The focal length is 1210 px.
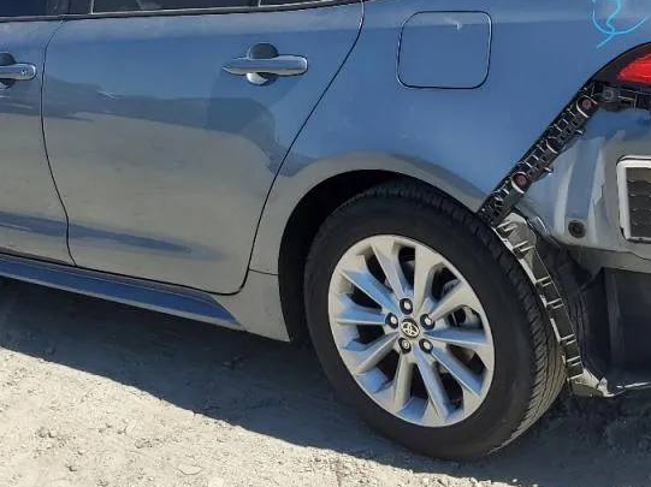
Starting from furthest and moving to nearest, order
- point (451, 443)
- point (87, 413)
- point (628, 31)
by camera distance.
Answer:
point (87, 413), point (451, 443), point (628, 31)

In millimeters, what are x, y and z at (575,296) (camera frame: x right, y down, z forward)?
(619, 128, 3025)

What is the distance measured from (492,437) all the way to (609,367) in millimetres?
371

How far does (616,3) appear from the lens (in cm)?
283

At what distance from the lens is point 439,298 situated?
3.22m

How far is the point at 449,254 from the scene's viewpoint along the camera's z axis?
3.10m

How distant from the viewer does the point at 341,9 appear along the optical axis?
3283 mm

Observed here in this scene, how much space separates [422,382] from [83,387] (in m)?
1.30

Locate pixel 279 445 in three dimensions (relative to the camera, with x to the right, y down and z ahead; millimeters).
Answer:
(-134, 587, 3646)

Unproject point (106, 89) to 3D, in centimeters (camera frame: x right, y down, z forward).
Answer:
(-68, -48, 377)

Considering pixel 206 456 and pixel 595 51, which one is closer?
pixel 595 51

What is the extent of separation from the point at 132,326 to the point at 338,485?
1402mm

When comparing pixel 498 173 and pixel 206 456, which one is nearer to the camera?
pixel 498 173

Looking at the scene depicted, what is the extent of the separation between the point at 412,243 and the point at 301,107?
0.49 metres

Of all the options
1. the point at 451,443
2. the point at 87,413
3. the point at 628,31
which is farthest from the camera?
the point at 87,413

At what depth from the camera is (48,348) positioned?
4.43m

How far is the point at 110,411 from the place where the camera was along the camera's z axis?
394 centimetres

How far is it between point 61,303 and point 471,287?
7.26 feet

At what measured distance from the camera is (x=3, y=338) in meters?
4.55

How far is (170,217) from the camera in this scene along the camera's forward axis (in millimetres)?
3739

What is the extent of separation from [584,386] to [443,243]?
1.63 ft

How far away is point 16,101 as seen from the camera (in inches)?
160

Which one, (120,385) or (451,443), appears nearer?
(451,443)
